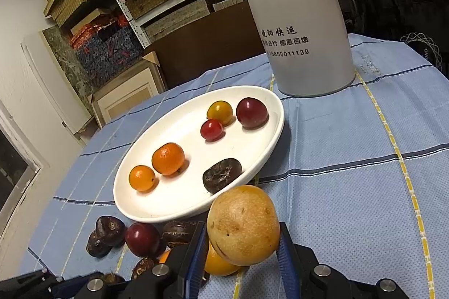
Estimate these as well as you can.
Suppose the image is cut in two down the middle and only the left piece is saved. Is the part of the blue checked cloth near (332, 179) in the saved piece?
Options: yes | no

no

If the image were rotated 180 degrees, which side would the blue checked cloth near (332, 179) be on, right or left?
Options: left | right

left

